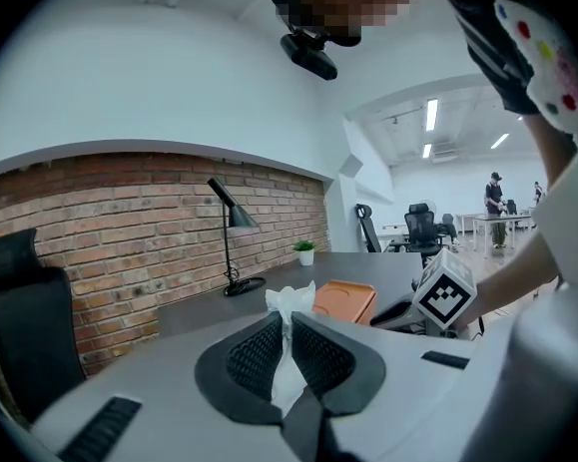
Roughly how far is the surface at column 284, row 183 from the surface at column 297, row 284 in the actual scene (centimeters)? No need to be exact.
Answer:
77 cm
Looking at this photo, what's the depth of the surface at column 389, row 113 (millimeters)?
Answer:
2374 mm
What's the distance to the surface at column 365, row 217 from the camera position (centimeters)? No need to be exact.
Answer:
151 cm
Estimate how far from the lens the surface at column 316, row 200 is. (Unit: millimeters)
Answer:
1417 mm
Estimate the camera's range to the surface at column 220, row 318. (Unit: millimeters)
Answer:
423 mm
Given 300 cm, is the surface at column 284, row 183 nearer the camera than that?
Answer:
yes
